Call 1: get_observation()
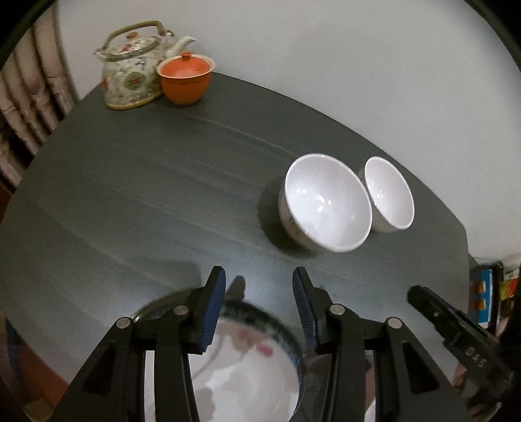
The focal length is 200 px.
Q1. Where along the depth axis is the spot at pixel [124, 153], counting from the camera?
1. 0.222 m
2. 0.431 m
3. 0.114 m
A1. 1. 0.222 m

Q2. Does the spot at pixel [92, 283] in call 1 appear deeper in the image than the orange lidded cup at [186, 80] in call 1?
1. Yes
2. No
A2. 2. No

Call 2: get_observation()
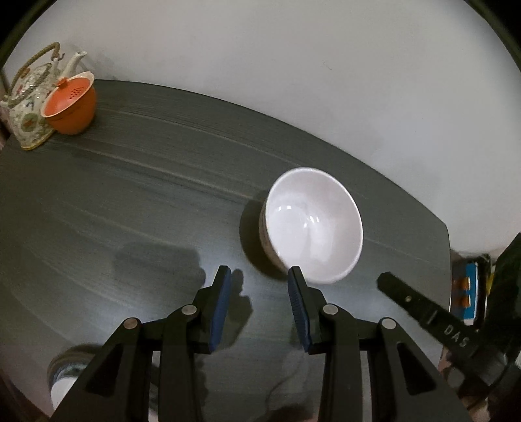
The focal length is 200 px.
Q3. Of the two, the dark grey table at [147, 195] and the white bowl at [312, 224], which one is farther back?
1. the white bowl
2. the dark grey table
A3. 1. the white bowl

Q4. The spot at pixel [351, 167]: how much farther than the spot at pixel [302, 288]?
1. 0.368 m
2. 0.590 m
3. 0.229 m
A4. 3. 0.229 m

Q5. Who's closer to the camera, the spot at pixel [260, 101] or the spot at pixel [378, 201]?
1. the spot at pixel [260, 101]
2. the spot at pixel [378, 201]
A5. 1. the spot at pixel [260, 101]

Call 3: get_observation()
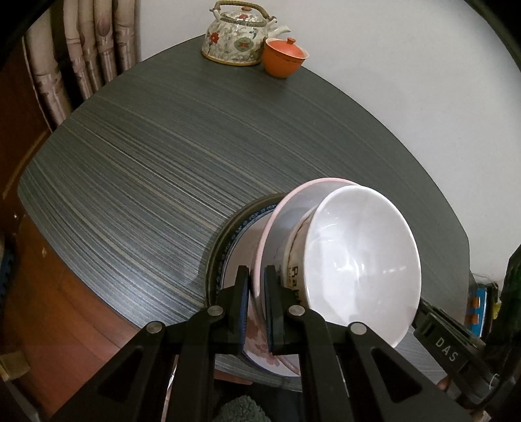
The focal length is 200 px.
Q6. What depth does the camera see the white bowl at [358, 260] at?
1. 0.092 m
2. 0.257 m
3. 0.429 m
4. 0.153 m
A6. 4. 0.153 m

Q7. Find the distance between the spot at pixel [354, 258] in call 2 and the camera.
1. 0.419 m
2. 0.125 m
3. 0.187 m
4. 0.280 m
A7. 3. 0.187 m

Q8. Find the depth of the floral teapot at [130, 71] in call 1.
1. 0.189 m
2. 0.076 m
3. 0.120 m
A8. 1. 0.189 m

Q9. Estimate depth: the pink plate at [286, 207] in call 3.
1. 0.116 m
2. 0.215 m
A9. 1. 0.116 m

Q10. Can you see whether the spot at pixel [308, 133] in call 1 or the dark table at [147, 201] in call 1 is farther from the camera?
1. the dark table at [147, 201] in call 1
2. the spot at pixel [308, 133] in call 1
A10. 2. the spot at pixel [308, 133] in call 1

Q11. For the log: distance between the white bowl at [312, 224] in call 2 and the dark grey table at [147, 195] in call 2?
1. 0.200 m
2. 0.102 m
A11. 1. 0.200 m

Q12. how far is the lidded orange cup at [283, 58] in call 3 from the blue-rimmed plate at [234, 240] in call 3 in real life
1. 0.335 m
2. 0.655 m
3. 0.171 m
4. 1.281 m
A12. 1. 0.335 m

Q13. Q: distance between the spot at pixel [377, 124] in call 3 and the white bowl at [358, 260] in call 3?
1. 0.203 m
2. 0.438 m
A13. 2. 0.438 m

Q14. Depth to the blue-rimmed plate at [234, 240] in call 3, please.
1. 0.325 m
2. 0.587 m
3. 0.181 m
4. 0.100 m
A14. 3. 0.181 m

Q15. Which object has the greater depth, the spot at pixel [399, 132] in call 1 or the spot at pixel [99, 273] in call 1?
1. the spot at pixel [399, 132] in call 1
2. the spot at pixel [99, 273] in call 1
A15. 1. the spot at pixel [399, 132] in call 1

